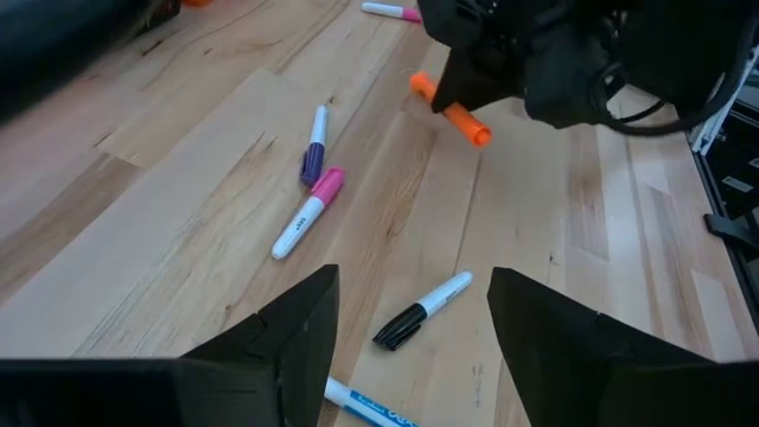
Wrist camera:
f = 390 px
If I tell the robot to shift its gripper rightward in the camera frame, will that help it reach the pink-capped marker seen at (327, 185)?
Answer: No
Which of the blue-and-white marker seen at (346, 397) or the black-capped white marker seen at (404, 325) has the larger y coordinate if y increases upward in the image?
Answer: The black-capped white marker
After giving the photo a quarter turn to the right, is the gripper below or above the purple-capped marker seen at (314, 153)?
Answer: Below
